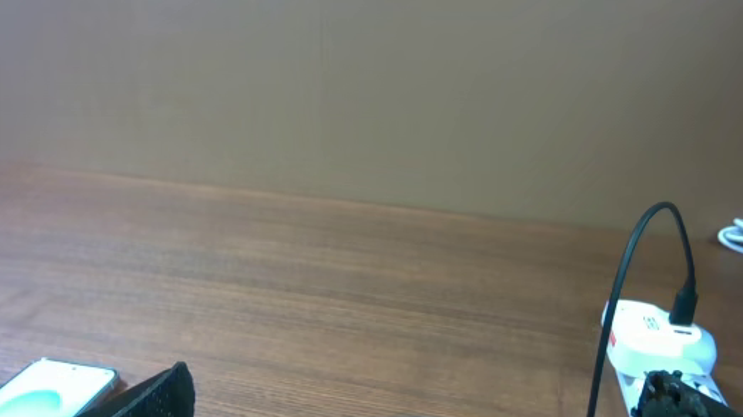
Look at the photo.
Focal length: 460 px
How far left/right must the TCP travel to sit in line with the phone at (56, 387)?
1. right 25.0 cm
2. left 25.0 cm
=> 2.
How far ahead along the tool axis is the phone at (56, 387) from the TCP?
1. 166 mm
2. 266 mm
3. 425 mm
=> 1.
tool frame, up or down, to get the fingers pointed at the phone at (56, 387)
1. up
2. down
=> 2.
